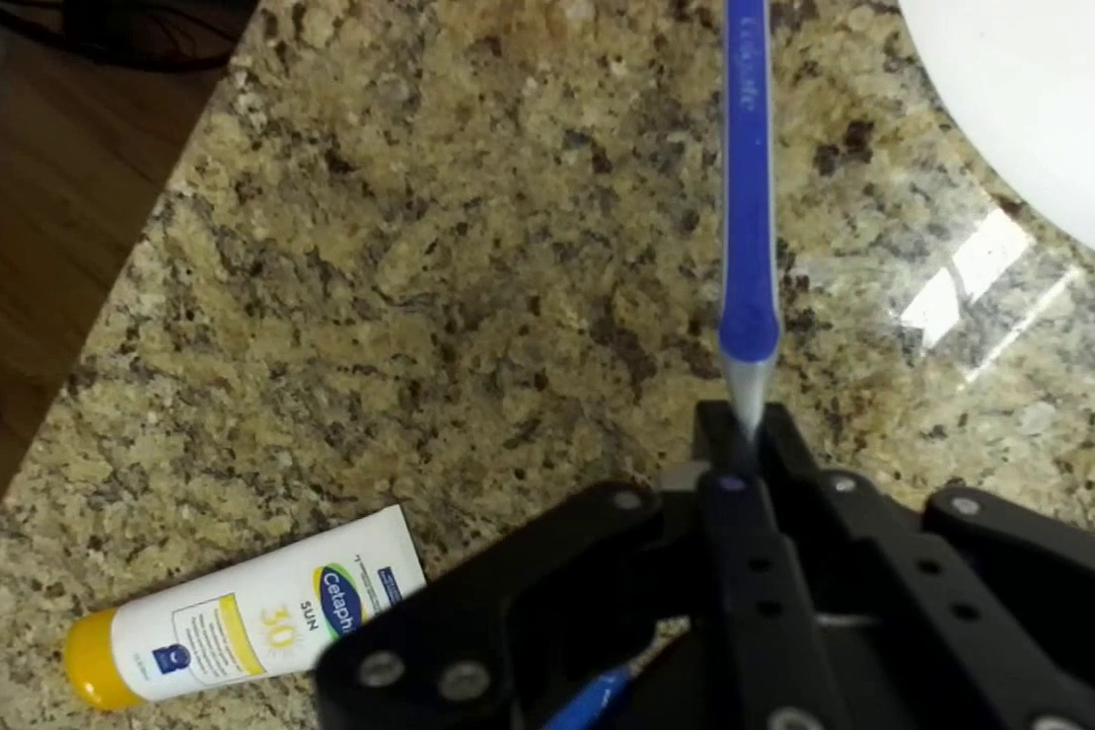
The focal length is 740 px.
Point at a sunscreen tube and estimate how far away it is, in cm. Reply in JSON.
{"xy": [235, 627], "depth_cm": 30.2}
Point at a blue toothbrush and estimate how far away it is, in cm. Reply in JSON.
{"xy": [749, 310], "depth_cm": 14.8}
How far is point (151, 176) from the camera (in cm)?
124.4
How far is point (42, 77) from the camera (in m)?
1.253
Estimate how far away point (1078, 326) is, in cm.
23.3
